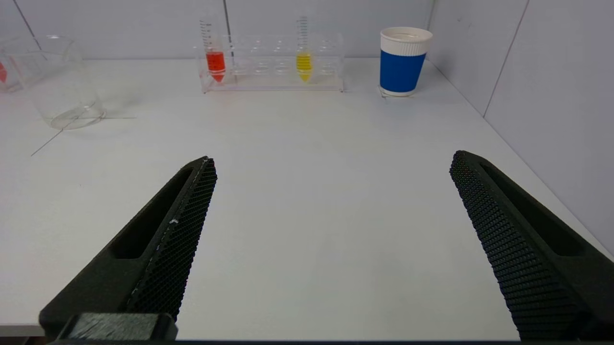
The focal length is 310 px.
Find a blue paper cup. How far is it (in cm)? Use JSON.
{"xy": [406, 41], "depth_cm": 44.6}
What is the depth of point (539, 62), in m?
0.339
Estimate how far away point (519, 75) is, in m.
0.373
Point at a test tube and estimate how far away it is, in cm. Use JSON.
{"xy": [212, 43], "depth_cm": 48.5}
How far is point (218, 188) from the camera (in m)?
0.331
